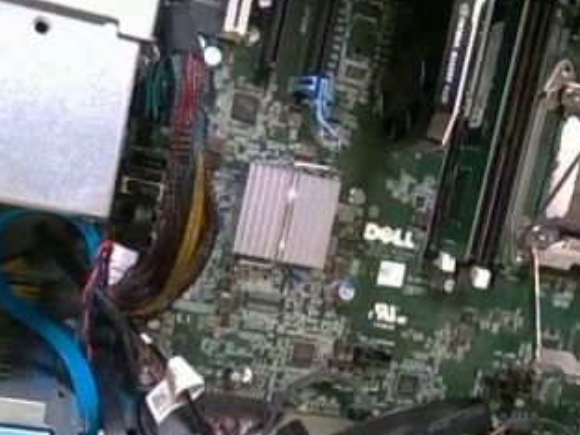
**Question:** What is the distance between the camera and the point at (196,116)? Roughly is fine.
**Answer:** Seen from the camera, the point at (196,116) lies at a depth of 248 millimetres.

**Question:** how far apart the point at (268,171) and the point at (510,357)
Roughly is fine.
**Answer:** Between the point at (268,171) and the point at (510,357), the distance is 163 millimetres.

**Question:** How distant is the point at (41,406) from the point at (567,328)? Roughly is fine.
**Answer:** The point at (41,406) lies at a distance from the point at (567,328) of about 294 millimetres.

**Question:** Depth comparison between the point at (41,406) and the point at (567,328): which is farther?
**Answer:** Ranking the point at (41,406) and the point at (567,328) by depth, the farther comes out as the point at (567,328).

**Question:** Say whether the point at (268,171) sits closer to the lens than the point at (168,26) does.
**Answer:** no

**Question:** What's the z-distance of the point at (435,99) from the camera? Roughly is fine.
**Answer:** The camera sees the point at (435,99) at a depth of 277 millimetres.

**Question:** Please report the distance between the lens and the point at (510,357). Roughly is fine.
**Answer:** From the viewpoint of this photo, the point at (510,357) is 381 millimetres away.

